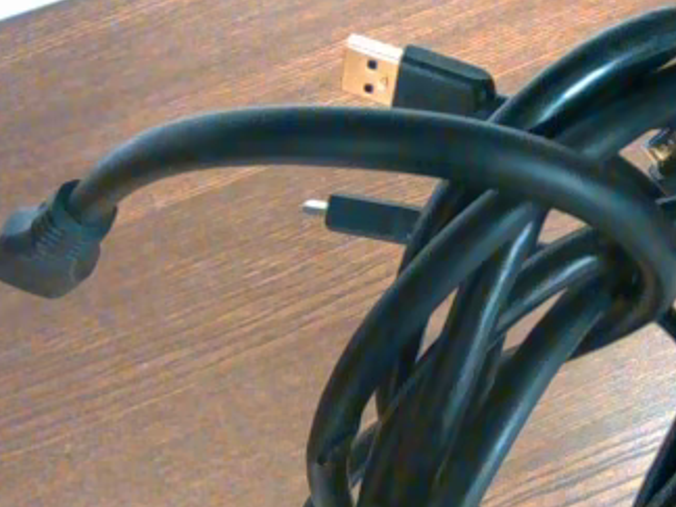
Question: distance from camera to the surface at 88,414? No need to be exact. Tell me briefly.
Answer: About 41 centimeters from the camera.

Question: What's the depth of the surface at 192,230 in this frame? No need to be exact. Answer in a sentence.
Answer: It's roughly 43 centimeters from the lens.

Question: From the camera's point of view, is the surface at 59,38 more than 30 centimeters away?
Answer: yes

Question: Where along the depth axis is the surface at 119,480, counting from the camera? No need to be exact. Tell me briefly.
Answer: Depth: 40 centimeters.

